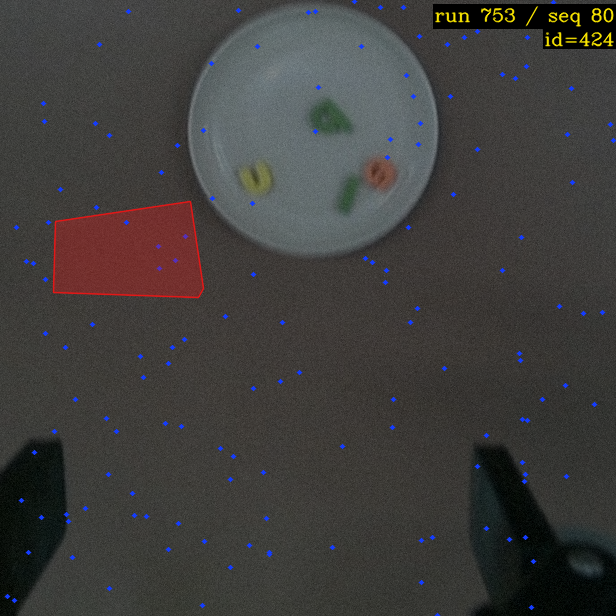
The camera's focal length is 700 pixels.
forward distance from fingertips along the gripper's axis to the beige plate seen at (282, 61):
41 centimeters
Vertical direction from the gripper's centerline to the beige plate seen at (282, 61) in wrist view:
Up
